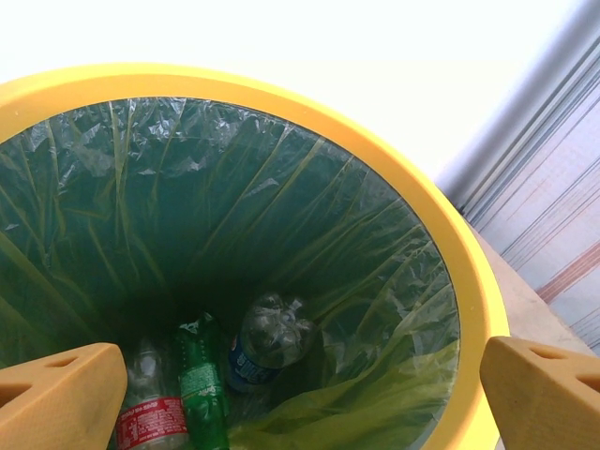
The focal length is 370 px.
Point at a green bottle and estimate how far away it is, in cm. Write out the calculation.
Position in the image: (202, 396)
Endpoints: (180, 385), (220, 381)
Span in the image = sqrt((220 - 180)^2 + (385 - 381)^2) = 40 px
Real span ≈ 3.8 cm
Depth = focal length * real span / span in the image = 370 * 3.8 / 40 = 35.1 cm
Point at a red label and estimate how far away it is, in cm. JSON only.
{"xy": [155, 419], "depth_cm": 30.9}
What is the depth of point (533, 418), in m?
0.07
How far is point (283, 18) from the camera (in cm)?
46.0
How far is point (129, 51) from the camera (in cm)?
41.8
